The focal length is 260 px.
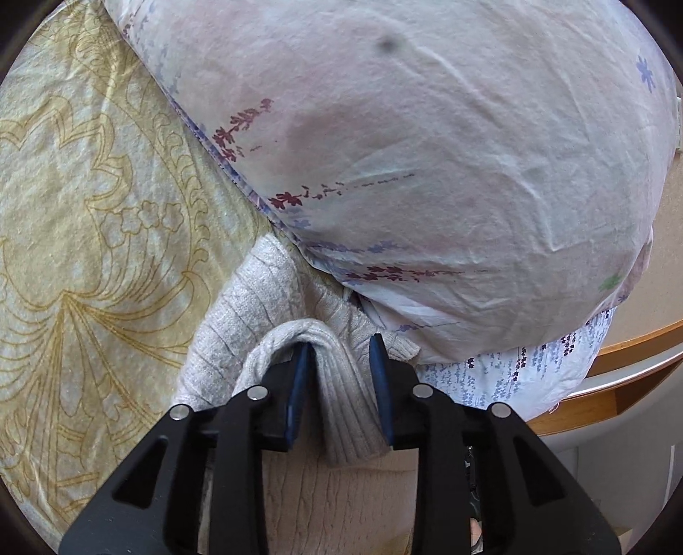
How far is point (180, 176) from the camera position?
98 millimetres

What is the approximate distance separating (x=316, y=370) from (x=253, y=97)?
112 mm

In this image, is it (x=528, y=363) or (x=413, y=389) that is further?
(x=528, y=363)

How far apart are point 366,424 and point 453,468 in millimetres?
72

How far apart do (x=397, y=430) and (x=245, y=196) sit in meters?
0.14

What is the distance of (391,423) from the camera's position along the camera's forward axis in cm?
6.8

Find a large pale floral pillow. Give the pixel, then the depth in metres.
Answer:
[427, 150], 0.074 metres

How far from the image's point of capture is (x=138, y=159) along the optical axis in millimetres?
79

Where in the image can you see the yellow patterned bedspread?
(86, 214)

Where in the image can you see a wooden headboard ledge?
[619,363]

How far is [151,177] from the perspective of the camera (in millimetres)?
85

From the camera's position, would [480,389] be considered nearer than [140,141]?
No

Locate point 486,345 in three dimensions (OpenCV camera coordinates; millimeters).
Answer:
(138, 63, 213)

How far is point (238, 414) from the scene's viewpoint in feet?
0.21

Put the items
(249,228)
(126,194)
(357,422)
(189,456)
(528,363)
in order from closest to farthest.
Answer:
(189,456)
(126,194)
(357,422)
(249,228)
(528,363)

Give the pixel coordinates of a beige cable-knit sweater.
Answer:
(256, 299)

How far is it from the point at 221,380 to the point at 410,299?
0.12 meters

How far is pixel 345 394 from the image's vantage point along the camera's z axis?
0.367 ft

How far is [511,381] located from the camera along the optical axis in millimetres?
343

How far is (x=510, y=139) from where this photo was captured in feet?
0.21

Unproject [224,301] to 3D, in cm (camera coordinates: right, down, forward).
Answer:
(-5.1, 1.0, 10.7)
